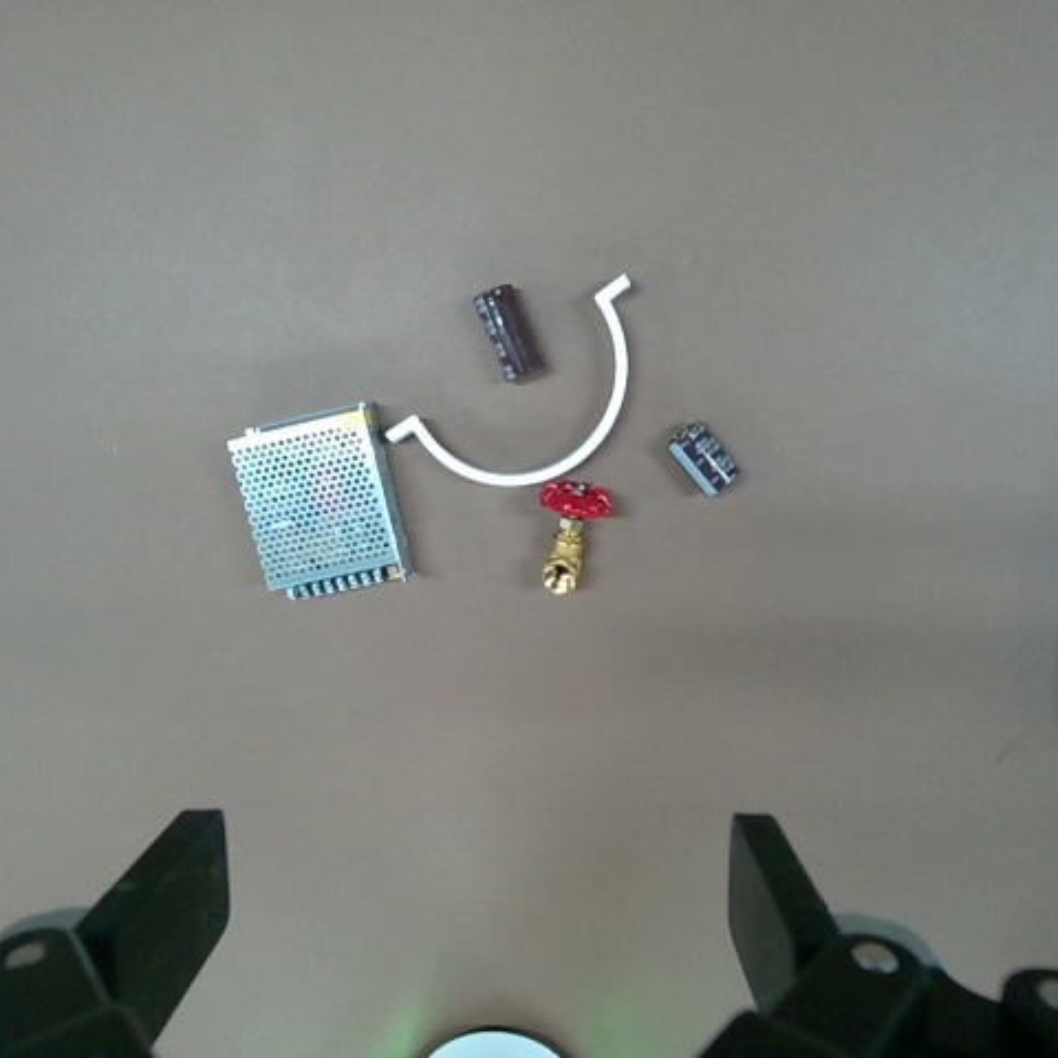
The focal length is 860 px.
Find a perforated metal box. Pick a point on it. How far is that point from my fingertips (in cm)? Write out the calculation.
Where the fingertips would meet: at (478, 861), depth ≈ 16.4 cm
Perforated metal box: at (316, 483), depth ≈ 59.1 cm
Ahead = object depth − fingertip depth = 59.1 − 16.4 = 42.7 cm
Right of the fingertips ≈ -13.9 cm
Down from the fingertips ≈ -10.0 cm
Total distance = √(ahead² + right² + down²) = √(42.7² + (-13.9)² + (-10.0)²) = 46.0 cm
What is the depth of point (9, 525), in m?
0.646
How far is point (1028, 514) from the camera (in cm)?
61.1
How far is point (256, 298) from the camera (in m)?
0.609
